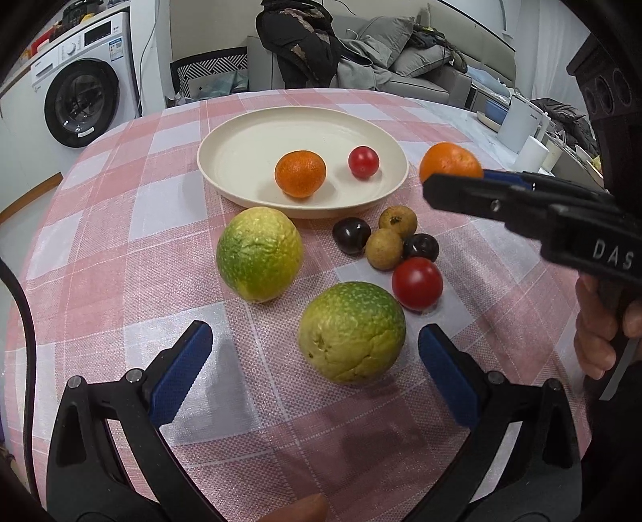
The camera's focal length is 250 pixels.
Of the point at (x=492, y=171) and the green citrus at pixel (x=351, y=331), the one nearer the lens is the green citrus at pixel (x=351, y=331).
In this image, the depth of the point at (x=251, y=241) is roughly 112mm.
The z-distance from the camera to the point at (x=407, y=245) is 154mm.
